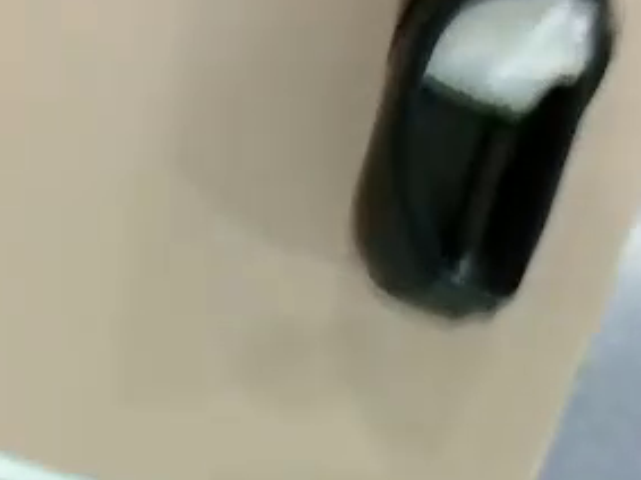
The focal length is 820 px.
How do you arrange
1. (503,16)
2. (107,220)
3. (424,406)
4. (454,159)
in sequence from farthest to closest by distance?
1. (424,406)
2. (107,220)
3. (454,159)
4. (503,16)

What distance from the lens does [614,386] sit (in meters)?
1.359

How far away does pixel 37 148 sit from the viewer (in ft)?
1.128

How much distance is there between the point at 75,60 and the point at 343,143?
120mm

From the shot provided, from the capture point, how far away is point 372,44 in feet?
1.143

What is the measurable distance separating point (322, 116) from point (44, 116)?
120 millimetres

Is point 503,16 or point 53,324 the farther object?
point 53,324

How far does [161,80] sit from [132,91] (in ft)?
0.044

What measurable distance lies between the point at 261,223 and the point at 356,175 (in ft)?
0.151

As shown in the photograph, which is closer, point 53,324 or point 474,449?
point 53,324

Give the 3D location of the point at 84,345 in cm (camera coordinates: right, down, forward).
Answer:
(-10.7, 4.7, 36.2)

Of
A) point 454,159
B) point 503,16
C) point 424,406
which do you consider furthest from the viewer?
point 424,406

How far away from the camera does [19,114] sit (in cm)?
34.0

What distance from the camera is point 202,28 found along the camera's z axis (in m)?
0.341

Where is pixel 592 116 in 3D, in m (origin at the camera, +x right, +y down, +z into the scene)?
(0.124, -0.058, 0.362)

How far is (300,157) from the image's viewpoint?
1.163 ft

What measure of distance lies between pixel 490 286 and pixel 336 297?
0.102 metres

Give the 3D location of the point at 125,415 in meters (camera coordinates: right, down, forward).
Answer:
(-0.090, 0.081, 0.370)

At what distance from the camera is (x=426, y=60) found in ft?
0.876

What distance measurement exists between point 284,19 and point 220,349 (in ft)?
0.487

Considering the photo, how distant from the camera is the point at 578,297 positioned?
0.377 metres

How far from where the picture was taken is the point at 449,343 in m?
0.376
